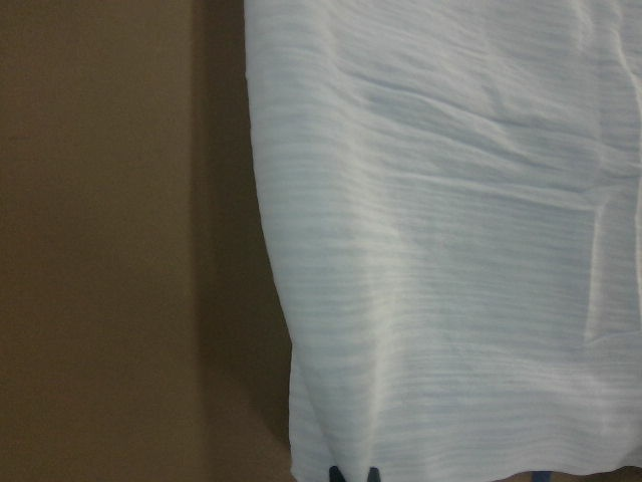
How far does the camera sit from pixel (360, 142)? Approximately 17.7 centimetres
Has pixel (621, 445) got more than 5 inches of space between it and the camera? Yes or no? Yes
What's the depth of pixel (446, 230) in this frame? Approximately 19.6 centimetres
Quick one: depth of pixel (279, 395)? Approximately 18.1 centimetres
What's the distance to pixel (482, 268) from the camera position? Approximately 20.1 centimetres
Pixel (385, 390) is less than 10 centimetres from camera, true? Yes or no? No
